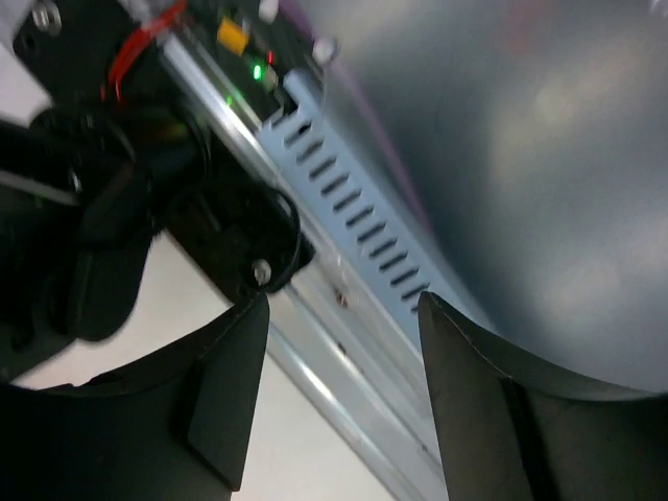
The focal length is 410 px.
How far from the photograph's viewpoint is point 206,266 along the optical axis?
0.25 metres

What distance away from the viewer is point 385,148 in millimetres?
210

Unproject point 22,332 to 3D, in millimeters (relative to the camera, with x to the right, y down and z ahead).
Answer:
(-102, 26, 130)

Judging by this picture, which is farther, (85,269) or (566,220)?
(566,220)

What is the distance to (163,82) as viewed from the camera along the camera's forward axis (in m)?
0.21

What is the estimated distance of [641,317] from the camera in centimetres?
21.3

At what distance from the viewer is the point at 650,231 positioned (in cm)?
19.6

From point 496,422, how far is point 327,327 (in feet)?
0.62

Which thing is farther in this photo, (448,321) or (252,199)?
(252,199)

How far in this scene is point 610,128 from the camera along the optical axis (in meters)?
0.18

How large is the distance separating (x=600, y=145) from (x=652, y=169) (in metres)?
0.03

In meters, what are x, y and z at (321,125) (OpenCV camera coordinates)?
(-0.009, -0.065, 0.210)

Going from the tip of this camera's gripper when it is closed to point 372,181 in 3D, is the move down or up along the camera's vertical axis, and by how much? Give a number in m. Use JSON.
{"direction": "up", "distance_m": 0.056}

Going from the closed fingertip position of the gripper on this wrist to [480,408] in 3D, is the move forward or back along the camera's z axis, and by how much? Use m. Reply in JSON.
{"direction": "back", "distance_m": 0.068}

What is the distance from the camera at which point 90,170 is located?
15.6 cm

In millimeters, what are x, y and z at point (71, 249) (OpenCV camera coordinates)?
(-91, 0, 137)

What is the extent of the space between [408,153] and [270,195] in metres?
0.08

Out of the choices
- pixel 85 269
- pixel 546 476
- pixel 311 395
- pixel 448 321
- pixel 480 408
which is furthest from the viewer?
pixel 311 395

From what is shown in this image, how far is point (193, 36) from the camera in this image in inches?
8.27

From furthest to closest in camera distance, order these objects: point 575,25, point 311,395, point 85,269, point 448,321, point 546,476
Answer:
point 311,395 → point 575,25 → point 85,269 → point 448,321 → point 546,476

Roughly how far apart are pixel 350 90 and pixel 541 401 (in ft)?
0.59

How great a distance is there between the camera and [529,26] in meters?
0.18

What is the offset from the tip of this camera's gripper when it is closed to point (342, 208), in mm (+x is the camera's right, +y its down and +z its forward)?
(1, -43, 76)

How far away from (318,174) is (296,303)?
8.4 centimetres

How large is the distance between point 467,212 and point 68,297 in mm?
180

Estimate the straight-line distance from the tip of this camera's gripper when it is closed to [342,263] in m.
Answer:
0.09

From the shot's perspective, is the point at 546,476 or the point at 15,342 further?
the point at 15,342
